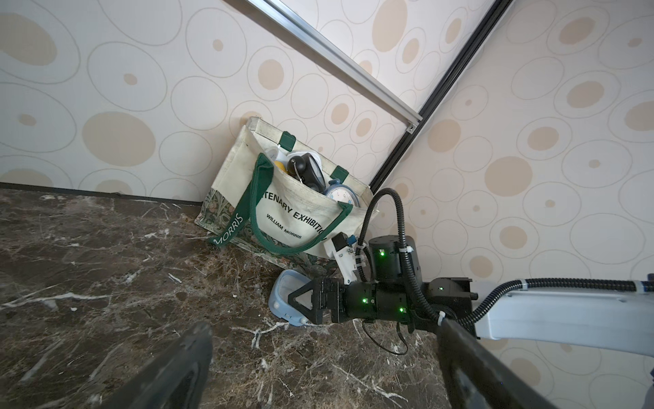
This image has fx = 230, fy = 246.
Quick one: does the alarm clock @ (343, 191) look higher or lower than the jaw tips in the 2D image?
higher

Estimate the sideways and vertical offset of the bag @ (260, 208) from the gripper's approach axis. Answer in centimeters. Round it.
left 13, down 12

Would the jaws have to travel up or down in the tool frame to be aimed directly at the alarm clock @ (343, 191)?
down

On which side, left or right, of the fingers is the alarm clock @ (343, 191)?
right

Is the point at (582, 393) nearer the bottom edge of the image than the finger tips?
yes

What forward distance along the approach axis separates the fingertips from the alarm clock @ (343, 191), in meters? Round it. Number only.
0.42

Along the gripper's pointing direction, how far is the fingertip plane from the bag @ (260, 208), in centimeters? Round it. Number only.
33

